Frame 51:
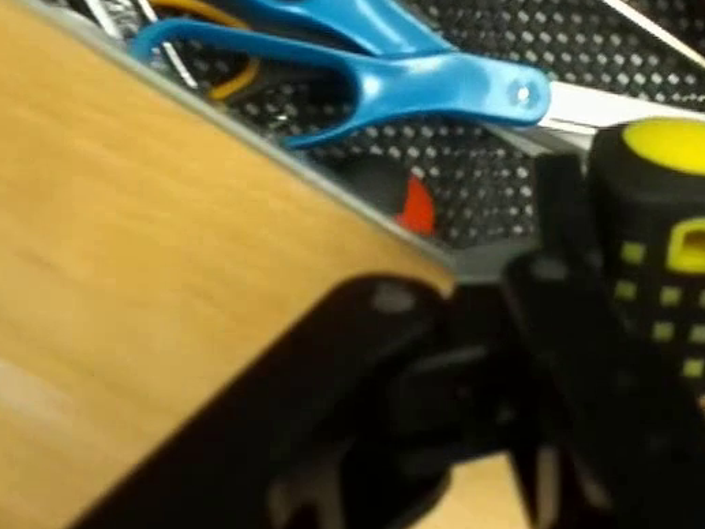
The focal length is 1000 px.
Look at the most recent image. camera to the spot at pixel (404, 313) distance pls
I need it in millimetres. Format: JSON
{"answer_mm": 116}
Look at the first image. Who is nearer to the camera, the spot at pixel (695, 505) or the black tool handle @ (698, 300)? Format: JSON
{"answer": "spot at pixel (695, 505)"}
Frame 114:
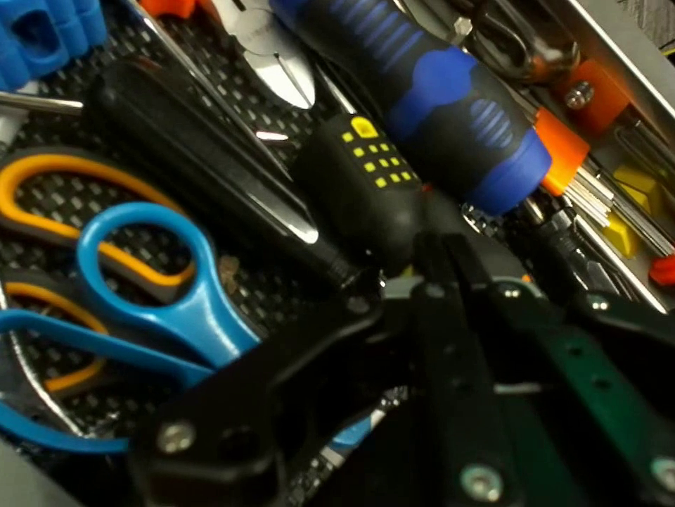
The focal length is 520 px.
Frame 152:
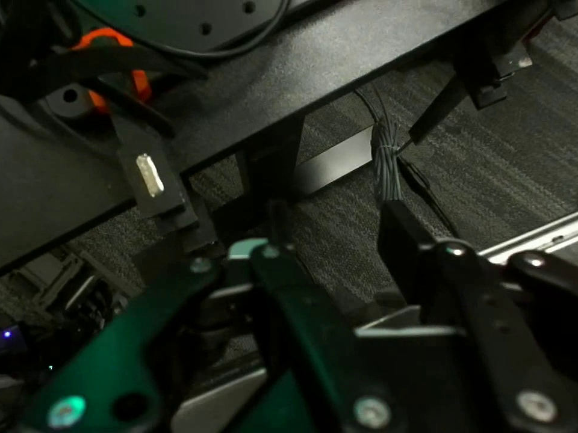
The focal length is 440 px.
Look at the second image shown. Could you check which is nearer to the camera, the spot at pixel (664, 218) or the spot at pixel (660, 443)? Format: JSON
{"answer": "spot at pixel (660, 443)"}
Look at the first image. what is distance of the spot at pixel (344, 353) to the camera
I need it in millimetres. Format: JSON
{"answer_mm": 110}
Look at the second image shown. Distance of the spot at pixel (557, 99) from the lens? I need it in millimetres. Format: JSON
{"answer_mm": 254}
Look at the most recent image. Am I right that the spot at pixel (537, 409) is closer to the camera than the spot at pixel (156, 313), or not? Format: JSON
{"answer": true}
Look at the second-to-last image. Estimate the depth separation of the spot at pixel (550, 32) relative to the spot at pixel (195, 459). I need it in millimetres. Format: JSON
{"answer_mm": 152}
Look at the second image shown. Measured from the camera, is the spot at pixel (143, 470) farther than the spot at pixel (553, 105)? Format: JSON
{"answer": false}
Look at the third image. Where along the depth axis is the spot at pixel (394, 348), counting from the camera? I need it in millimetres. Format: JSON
{"answer_mm": 88}
